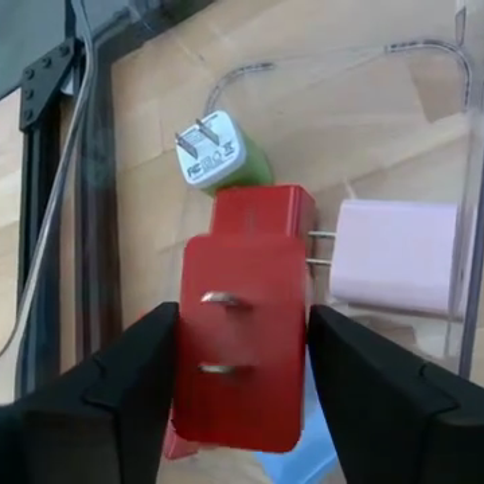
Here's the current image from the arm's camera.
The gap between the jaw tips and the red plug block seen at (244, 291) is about 1.8 cm.
